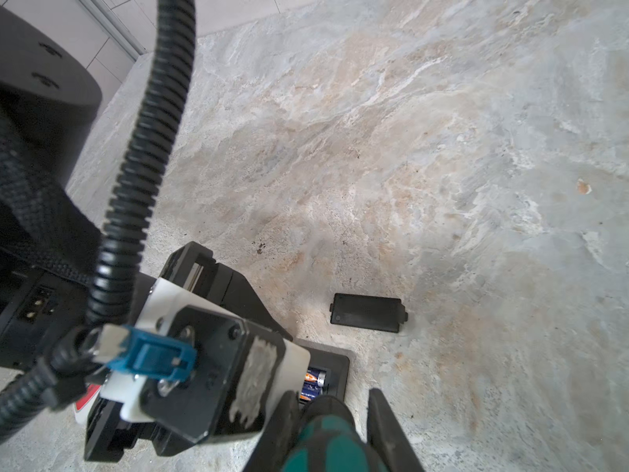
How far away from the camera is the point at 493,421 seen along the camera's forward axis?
145 millimetres

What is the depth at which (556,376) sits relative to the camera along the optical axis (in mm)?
143

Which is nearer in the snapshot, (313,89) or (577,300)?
(577,300)

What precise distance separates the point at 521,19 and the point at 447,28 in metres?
0.067

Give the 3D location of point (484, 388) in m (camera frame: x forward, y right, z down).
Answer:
(0.154, 0.106, 0.088)

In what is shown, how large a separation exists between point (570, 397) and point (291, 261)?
8.24 inches

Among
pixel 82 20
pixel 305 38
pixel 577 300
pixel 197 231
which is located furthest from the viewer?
pixel 82 20

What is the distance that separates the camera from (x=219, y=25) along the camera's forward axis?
55.7 cm

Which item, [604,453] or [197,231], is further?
[197,231]

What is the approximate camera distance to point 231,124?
15.20 inches

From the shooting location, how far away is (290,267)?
247mm

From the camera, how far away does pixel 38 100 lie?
0.269 feet

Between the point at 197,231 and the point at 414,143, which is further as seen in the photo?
the point at 197,231

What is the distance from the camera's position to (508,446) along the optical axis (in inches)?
5.45

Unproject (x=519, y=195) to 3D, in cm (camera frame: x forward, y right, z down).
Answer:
(19.3, 15.3, -2.8)

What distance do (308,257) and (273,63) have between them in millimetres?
307

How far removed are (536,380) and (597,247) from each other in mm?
90

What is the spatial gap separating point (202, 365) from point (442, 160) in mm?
233

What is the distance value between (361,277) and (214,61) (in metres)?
0.468

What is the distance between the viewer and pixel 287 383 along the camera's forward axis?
0.093 metres

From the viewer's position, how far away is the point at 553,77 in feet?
0.731

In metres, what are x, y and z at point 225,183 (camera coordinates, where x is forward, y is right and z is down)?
(0.337, -0.110, -0.058)

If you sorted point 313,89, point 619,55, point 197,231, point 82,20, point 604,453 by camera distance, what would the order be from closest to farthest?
point 604,453 < point 619,55 < point 197,231 < point 313,89 < point 82,20
